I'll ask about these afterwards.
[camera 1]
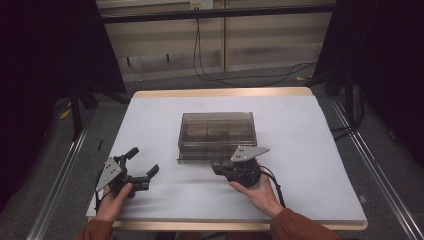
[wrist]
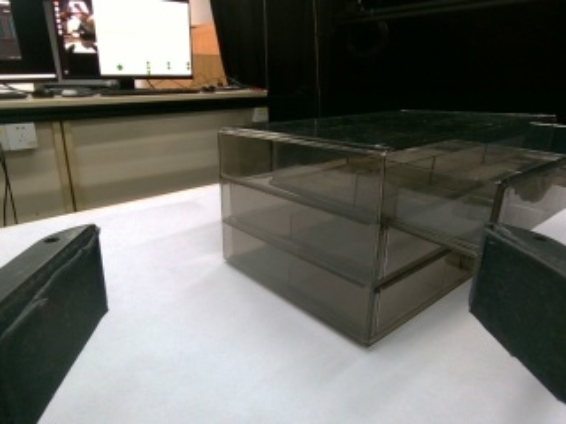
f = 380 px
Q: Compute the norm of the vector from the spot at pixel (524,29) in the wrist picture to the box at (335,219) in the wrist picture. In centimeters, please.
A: 109.0 cm
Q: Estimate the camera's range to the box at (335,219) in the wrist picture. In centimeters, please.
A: 23.3 cm
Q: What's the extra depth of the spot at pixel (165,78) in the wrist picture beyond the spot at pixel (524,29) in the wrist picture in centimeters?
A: 31.1 cm
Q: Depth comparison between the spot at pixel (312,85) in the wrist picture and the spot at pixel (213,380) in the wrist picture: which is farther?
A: The spot at pixel (312,85) in the wrist picture
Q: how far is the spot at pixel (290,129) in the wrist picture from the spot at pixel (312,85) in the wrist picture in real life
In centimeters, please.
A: 114.4 cm
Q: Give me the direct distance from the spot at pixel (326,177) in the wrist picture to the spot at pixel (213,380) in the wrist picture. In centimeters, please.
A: 13.1 cm
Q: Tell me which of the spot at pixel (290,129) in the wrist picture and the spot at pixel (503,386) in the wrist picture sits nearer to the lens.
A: The spot at pixel (503,386) in the wrist picture
